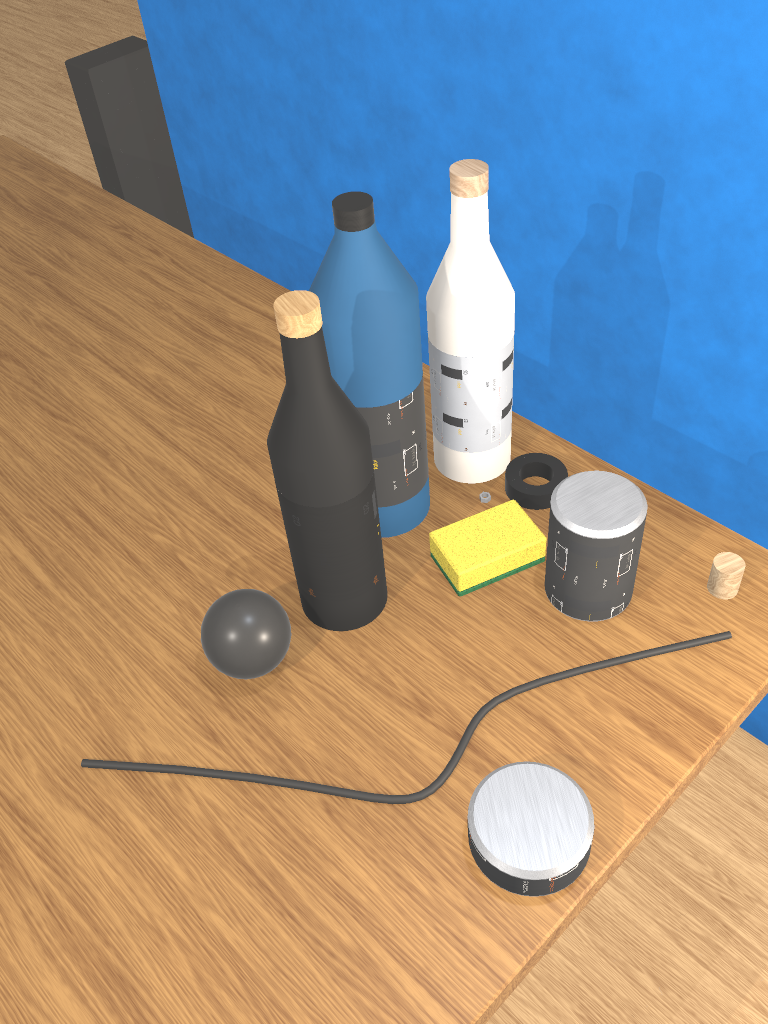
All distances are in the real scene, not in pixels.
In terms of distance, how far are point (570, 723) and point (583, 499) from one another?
0.567 feet

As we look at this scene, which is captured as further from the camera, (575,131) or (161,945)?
(575,131)

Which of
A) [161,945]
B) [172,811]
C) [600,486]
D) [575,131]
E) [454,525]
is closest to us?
[161,945]

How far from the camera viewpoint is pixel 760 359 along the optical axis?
1114 millimetres

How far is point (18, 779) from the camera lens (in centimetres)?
73.0

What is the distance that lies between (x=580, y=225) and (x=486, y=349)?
1.572 feet

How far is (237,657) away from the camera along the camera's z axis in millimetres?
733

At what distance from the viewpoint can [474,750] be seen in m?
0.718

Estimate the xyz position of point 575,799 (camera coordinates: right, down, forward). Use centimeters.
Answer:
(13.0, 19.6, 64.7)

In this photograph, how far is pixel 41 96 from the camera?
360.8cm

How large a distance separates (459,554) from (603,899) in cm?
78.7

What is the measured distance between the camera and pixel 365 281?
703 millimetres

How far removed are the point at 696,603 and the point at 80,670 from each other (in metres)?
0.521

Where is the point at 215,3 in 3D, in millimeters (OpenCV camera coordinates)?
(-265, -798, 1493)

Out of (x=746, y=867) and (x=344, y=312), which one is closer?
(x=344, y=312)

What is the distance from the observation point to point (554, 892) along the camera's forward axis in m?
0.634

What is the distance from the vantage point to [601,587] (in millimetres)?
758
